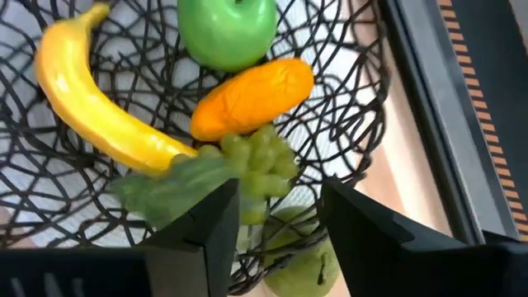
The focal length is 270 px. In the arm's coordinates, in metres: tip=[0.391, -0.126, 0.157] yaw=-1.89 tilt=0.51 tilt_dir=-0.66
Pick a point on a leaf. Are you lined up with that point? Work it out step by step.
Leaf: pixel (183, 190)
Spot straight below the gripper: (258, 187)
Gap right in the picture ≈ -0.047 m
Gap up in the picture ≈ -0.002 m
Picture right, in the arm's axes = (cos(yaw), sin(yaw)) = (cos(-1.89), sin(-1.89)) = (-0.314, -0.949)
Picture up, in the arm's axes = (-sin(yaw), cos(yaw)) = (0.949, -0.314)
Move = gap right × picture right + gap up × picture up = -0.047 × (-0.314, -0.949) + (-0.002) × (0.949, -0.314) = (0.013, 0.045) m
Target = tip + move = (0.391, -0.126) + (0.013, 0.045) = (0.404, -0.081) m
Length of the move = √(0.013² + 0.045²) = 0.047 m
Lined up (within 0.02 m)? 0.047 ≥ 0.02, so no
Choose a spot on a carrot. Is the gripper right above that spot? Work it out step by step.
Carrot: pixel (251, 94)
Spot straight below the gripper: (258, 187)
Gap right in the picture ≈ -0.002 m
Gap up in the picture ≈ 0.070 m
Picture right, in the arm's axes = (cos(yaw), sin(yaw)) = (cos(-1.89), sin(-1.89)) = (-0.314, -0.949)
Picture up, in the arm's axes = (-sin(yaw), cos(yaw)) = (0.949, -0.314)
Move = gap right × picture right + gap up × picture up = -0.002 × (-0.314, -0.949) + 0.070 × (0.949, -0.314) = (0.067, -0.020) m
Target = tip + move = (0.391, -0.126) + (0.067, -0.020) = (0.458, -0.146) m
Length of the move = √(0.067² + (-0.020)²) = 0.070 m
Lined up (within 0.02 m)? 0.070 ≥ 0.02, so no
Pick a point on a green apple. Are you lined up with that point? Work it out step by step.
Green apple: pixel (227, 30)
Spot straight below the gripper: (258, 187)
Gap right in the picture ≈ -0.022 m
Gap up in the picture ≈ 0.113 m
Picture right, in the arm's axes = (cos(yaw), sin(yaw)) = (cos(-1.89), sin(-1.89)) = (-0.314, -0.949)
Picture up, in the arm's axes = (-sin(yaw), cos(yaw)) = (0.949, -0.314)
Move = gap right × picture right + gap up × picture up = -0.022 × (-0.314, -0.949) + 0.113 × (0.949, -0.314) = (0.114, -0.015) m
Target = tip + move = (0.391, -0.126) + (0.114, -0.015) = (0.505, -0.141) m
Length of the move = √(0.114² + (-0.015)²) = 0.115 m
Lined up (within 0.02 m)? 0.115 ≥ 0.02, so no
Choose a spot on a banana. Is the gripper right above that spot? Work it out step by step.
Banana: pixel (98, 107)
Spot straight below the gripper: (258, 187)
Gap right in the picture ≈ -0.114 m
Gap up in the picture ≈ 0.057 m
Picture right, in the arm's axes = (cos(yaw), sin(yaw)) = (cos(-1.89), sin(-1.89)) = (-0.314, -0.949)
Picture up, in the arm's axes = (-sin(yaw), cos(yaw)) = (0.949, -0.314)
Move = gap right × picture right + gap up × picture up = -0.114 × (-0.314, -0.949) + 0.057 × (0.949, -0.314) = (0.090, 0.090) m
Target = tip + move = (0.391, -0.126) + (0.090, 0.090) = (0.481, -0.036) m
Length of the move = √(0.090² + 0.090²) = 0.127 m
Lined up (within 0.02 m)? 0.127 ≥ 0.02, so no
